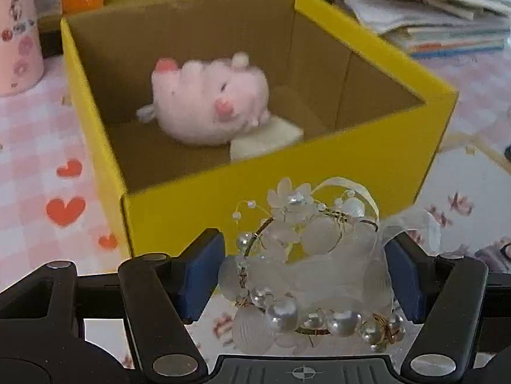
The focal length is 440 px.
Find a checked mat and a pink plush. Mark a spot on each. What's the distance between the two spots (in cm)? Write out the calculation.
Checked mat: at (5, 183), depth ≈ 31.9 cm
Pink plush: at (211, 101), depth ≈ 34.0 cm
Offset in the image plane ≈ 20.2 cm
Depth offset = 34.0 - 31.9 = 2.1 cm
Distance = √(offset in the image plane² + depth offset²) = √(20.2² + 2.1²) = 20.3 cm
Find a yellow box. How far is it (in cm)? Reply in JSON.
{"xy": [211, 202], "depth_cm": 22.1}
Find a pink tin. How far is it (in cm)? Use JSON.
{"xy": [2, 18], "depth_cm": 36.5}
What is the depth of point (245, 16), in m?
0.42
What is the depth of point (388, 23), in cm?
56.7
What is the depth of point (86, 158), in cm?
36.3
